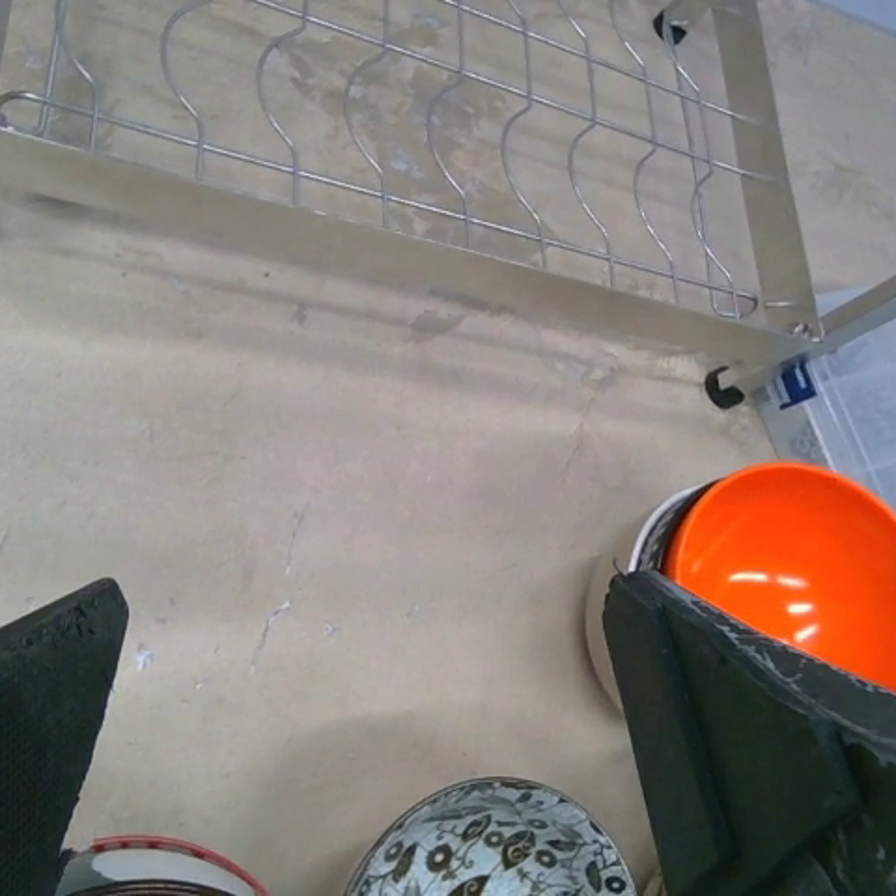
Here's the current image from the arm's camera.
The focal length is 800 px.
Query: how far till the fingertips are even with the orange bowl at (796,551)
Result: About 108 millimetres
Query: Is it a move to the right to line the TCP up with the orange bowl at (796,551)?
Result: Yep
